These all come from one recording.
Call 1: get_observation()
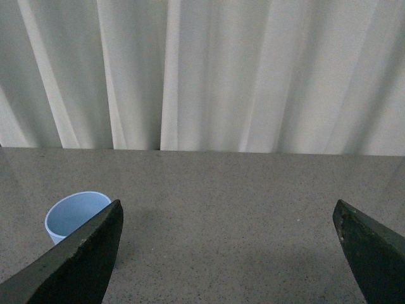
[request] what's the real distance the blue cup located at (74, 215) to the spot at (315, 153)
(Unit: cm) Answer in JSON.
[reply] {"value_cm": 59.6}
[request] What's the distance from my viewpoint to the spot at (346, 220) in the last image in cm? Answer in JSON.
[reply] {"value_cm": 9.2}
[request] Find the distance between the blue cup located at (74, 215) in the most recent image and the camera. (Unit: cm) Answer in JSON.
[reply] {"value_cm": 34.2}
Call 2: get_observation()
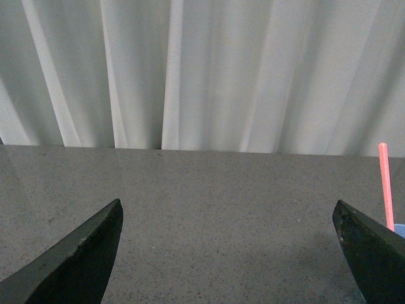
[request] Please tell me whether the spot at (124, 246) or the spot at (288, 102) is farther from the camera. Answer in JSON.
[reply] {"value": "spot at (288, 102)"}
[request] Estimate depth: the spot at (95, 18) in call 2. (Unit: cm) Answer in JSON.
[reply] {"value_cm": 51.7}
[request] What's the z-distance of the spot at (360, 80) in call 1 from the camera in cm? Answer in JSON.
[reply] {"value_cm": 56.5}
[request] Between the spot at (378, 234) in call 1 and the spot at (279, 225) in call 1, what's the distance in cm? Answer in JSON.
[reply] {"value_cm": 39.8}
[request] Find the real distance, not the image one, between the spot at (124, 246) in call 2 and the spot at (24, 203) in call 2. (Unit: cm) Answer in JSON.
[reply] {"value_cm": 23.7}
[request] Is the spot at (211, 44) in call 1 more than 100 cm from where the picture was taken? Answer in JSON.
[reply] {"value": false}
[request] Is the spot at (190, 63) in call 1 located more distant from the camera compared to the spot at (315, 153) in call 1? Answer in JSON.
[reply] {"value": false}
